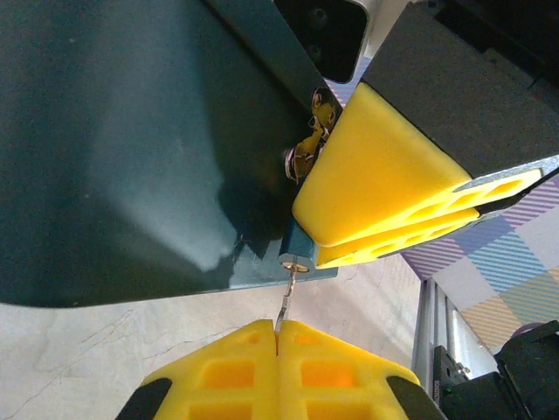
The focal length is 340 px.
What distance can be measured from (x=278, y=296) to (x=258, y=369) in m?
0.225

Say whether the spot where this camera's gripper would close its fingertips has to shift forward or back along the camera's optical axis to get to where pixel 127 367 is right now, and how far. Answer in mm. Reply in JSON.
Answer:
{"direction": "forward", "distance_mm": 77}

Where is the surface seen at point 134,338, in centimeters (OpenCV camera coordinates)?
(-7.4, 6.7, 18.1)

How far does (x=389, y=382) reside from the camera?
6.2 centimetres

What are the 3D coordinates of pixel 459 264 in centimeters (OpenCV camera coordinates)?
(34.7, 10.0, 63.8)

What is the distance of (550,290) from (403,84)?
691 mm

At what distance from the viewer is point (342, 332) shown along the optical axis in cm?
32.5

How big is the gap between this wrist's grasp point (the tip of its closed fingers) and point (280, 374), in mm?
28

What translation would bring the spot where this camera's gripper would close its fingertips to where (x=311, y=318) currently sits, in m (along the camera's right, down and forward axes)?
(0.032, 0.060, 0.210)

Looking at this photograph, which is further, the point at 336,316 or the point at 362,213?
the point at 336,316

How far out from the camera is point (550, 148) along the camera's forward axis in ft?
0.228

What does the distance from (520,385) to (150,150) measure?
397 millimetres

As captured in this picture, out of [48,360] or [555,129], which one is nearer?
[555,129]

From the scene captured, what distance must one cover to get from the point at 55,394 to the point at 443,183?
0.551 ft

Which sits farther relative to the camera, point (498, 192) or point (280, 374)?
point (498, 192)

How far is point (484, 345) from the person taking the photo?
0.636 m

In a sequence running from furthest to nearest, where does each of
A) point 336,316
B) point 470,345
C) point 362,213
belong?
1. point 470,345
2. point 336,316
3. point 362,213

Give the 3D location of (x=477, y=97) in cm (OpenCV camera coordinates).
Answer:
(4.4, -2.4, 7.3)

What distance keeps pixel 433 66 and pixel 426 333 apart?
48.2cm

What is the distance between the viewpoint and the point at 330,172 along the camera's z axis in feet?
0.274

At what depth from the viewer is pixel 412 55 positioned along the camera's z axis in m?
0.077

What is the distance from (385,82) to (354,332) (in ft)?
1.008

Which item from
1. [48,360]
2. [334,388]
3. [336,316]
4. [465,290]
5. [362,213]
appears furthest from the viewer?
[465,290]

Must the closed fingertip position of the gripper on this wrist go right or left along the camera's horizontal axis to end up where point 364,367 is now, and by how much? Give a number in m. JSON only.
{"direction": "right", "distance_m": 0.017}

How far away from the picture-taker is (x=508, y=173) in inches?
2.90

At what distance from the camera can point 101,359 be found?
0.535 ft

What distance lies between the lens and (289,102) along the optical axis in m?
0.095
